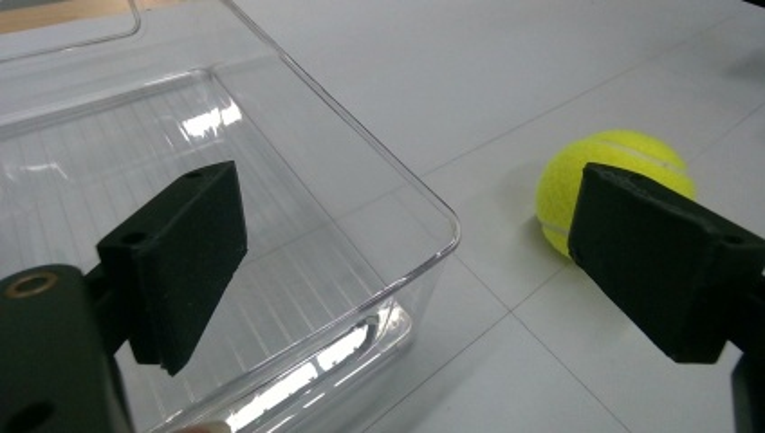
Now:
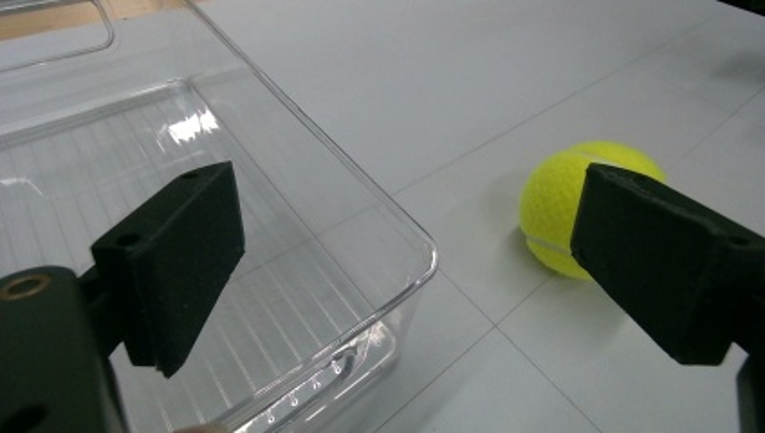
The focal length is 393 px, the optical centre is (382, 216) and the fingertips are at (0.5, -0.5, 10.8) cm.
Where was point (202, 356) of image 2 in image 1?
[223, 332]
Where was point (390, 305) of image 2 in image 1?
[407, 277]
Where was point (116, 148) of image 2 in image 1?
[139, 133]
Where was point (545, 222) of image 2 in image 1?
[563, 209]
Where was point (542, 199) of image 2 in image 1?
[560, 186]
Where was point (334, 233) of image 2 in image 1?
[354, 217]
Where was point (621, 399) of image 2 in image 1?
[635, 387]
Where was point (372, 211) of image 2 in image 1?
[394, 195]
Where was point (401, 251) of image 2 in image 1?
[421, 230]
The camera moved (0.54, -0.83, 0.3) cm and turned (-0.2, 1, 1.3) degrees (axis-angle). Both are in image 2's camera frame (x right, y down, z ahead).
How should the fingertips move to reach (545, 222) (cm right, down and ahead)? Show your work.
Same point in image 1: (563, 209)
Lens distortion: small
Without the rotation = (563, 209) rotated by (0.2, -1, -1.3) degrees = (555, 204)
Parallax in y = 204 - 222 = -18 px
Pixels from centre = 204 - 216 = -12 px
Depth = (focal length × move down - pixels from centre × move ahead) / parallax = (393 × (-0.83) - (-12) × 0.3) / (-18) = (-326.19 - (-3.6)) / (-18) = -322.59 / (-18) = 17.9 cm
Right of the camera = (x - centre x) × depth / focal length = (545 - 382) × 17.9 / 393 = 7.4 cm
Down from the camera = (y - centre y) × depth / focal length = (222 - 216) × 17.9 / 393 = 0.3 cm
From the fingertips = (right, down, depth) - fingertips = (7.4, 0.3, 17.9) - (0.5, -0.5, 10.8) = (6.9, 0.8, 7.1) cm
Between the fingers? no
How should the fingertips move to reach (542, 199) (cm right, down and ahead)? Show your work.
Same point in image 1: (560, 186)
Lens distortion: small
Without the rotation = (560, 186) rotated by (0.2, -1, -1.3) degrees = (551, 181)
Parallax in y = 181 - 199 = -18 px
Pixels from centre = 181 - 216 = -35 px
Depth = (focal length × move down - pixels from centre × move ahead) / parallax = (393 × (-0.83) - (-35) × 0.3) / (-18) = (-326.19 - (-10.5)) / (-18) = -315.69 / (-18) = 17.5 cm
Right of the camera = (x - centre x) × depth / focal length = (542 - 382) × 17.5 / 393 = 7.1 cm
Down from the camera = (y - centre y) × depth / focal length = (199 - 216) × 17.5 / 393 = -0.8 cm
From the fingertips = (right, down, depth) - fingertips = (7.1, -0.8, 17.5) - (0.5, -0.5, 10.8) = (6.6, -0.3, 6.7) cm
Between the fingers? no
